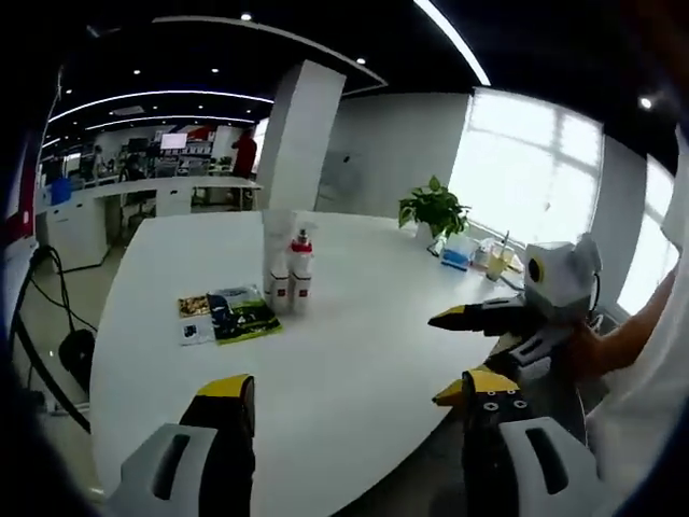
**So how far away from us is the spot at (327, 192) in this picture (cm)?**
around 354.3 centimeters

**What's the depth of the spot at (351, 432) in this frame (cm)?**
around 21.9 centimeters

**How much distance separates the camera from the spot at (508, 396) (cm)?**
around 7.0 centimeters

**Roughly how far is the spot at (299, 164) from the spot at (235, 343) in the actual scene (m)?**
around 2.707 meters

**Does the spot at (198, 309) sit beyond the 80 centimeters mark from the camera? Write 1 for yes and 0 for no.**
0

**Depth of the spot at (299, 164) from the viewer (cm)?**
around 253.0 centimeters

